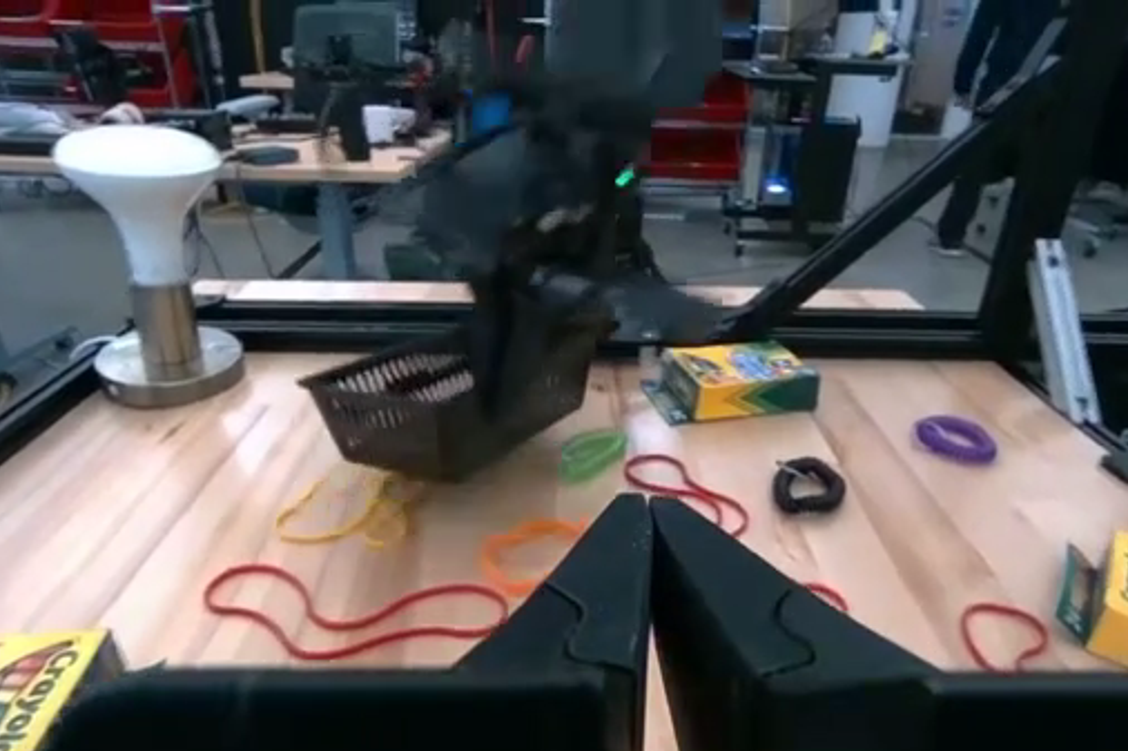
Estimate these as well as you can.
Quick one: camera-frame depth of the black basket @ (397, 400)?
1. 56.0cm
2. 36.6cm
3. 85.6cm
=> 2.
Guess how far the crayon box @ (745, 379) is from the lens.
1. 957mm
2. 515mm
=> 2.
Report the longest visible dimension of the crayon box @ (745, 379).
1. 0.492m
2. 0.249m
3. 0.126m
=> 3.
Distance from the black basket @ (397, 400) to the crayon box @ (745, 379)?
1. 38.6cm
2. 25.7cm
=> 2.
